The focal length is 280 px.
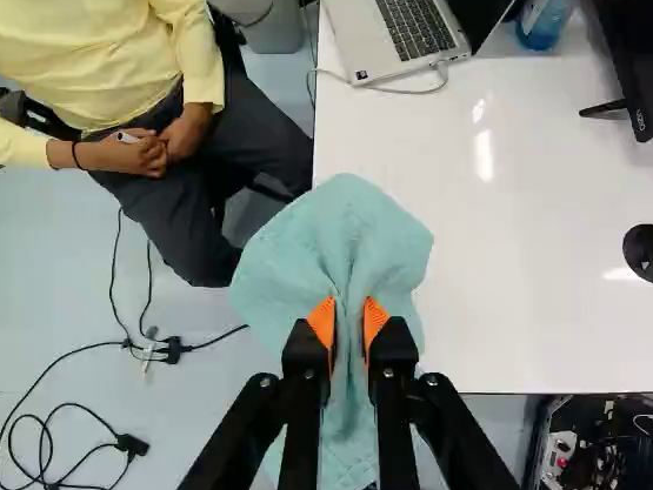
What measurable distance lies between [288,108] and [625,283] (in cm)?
150.4

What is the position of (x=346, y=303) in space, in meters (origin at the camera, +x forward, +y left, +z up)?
(0.166, -0.012, -0.036)

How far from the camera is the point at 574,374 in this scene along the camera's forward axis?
32.5 cm

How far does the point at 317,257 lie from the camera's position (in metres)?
0.181

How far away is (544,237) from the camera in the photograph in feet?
1.277

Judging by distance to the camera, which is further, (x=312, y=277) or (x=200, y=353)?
(x=200, y=353)

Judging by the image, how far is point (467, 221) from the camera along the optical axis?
41.3cm

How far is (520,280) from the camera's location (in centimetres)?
37.4

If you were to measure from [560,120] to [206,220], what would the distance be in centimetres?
76.8

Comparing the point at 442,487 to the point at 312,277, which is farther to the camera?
the point at 442,487

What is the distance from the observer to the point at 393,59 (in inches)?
20.00

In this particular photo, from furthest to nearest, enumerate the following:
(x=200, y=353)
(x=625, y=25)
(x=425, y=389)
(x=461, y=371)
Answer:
(x=200, y=353)
(x=625, y=25)
(x=461, y=371)
(x=425, y=389)

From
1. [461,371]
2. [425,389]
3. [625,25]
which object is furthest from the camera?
[625,25]

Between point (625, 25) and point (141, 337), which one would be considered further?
point (141, 337)

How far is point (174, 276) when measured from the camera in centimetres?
129.7

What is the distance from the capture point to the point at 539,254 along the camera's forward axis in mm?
383

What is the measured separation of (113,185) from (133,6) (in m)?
0.392

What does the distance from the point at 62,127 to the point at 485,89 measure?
3.417 feet

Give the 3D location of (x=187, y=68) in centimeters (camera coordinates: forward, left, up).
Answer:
(70.3, 32.5, 41.4)

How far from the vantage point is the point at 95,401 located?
1.179 meters

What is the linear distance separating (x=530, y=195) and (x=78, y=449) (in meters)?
1.760

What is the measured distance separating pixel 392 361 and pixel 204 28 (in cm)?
88.9

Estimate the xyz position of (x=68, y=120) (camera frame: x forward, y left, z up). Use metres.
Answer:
(0.732, 0.629, 0.304)
